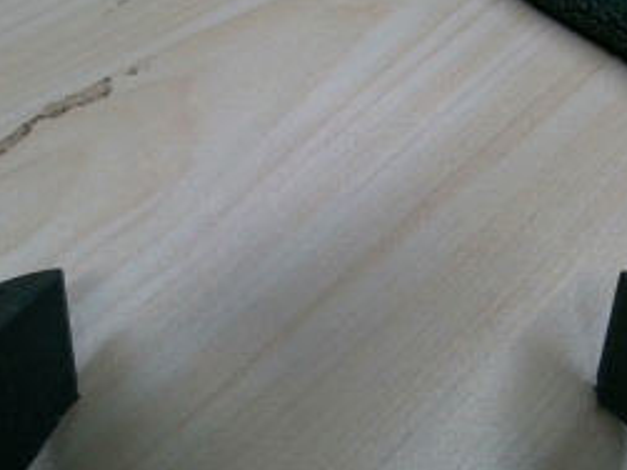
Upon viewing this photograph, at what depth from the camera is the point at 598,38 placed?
0.14 metres

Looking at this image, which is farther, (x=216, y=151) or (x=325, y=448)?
(x=216, y=151)

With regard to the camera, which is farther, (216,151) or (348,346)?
(216,151)

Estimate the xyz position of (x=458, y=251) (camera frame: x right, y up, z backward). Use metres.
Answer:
(0.029, -0.003, -0.111)

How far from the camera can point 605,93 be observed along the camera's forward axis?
0.436 ft

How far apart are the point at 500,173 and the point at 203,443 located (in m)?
0.08

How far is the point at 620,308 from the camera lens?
0.08m

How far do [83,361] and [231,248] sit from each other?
0.114 ft

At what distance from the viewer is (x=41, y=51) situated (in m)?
0.13

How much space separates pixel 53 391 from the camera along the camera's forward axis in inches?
2.95

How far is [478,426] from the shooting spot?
0.09 metres

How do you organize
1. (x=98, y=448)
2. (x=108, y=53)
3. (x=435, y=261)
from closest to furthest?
(x=98, y=448), (x=435, y=261), (x=108, y=53)

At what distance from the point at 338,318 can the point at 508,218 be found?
0.04m

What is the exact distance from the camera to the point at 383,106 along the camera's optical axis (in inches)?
5.05

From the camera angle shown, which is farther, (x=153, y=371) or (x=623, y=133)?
(x=623, y=133)

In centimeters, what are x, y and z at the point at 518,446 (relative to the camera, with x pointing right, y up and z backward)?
(3.5, -3.6, -9.3)

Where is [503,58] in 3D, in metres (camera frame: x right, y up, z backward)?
(0.047, 0.043, -0.137)

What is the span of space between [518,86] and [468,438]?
8.4 cm

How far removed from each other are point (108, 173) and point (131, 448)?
58mm

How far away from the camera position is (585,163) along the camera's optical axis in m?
0.12

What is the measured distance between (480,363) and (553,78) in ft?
0.25

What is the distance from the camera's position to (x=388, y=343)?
0.10 meters

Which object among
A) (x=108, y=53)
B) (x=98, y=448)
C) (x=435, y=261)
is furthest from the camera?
(x=108, y=53)
